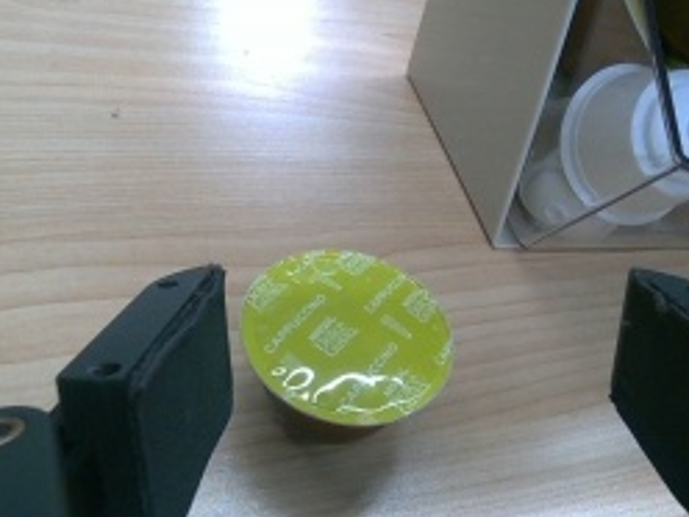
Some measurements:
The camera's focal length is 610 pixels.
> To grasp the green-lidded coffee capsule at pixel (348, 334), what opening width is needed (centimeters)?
Roughly 5.2 cm
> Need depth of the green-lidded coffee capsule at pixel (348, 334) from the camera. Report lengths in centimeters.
Roughly 14.7 cm
